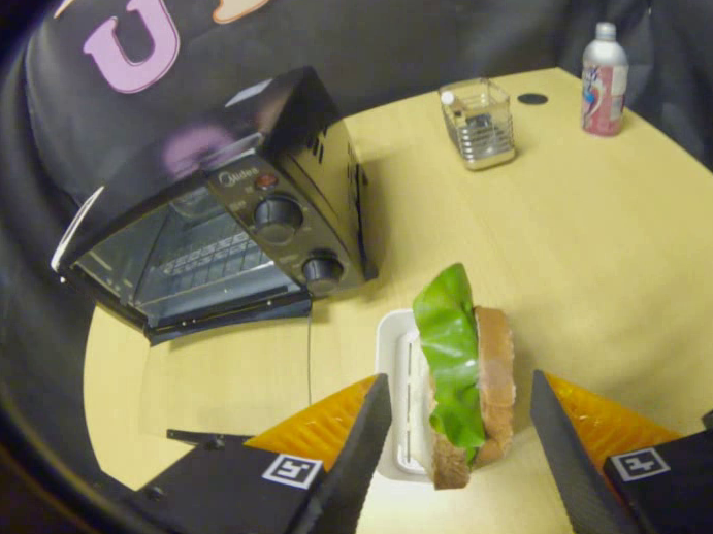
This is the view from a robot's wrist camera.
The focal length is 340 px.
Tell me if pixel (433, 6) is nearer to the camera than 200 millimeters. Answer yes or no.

no

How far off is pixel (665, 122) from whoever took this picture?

approximately 531 millimeters

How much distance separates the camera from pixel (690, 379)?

approximately 158 millimeters

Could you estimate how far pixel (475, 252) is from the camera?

approximately 330 millimeters

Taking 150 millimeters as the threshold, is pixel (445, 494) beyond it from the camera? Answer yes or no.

yes

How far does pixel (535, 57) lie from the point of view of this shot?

approximately 504 millimeters

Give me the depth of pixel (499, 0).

approximately 402 millimeters

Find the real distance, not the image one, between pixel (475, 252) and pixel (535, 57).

approximately 566 millimeters

